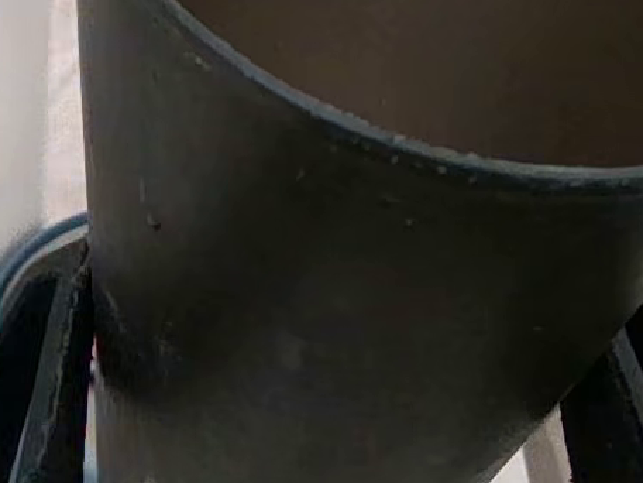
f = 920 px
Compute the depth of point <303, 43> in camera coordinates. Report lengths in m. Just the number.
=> 0.157
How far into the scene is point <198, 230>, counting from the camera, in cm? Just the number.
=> 9.6
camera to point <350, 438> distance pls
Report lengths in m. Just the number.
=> 0.116
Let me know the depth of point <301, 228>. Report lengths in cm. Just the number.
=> 8.8
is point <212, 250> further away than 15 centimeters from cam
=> No
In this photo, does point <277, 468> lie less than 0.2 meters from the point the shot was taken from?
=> Yes
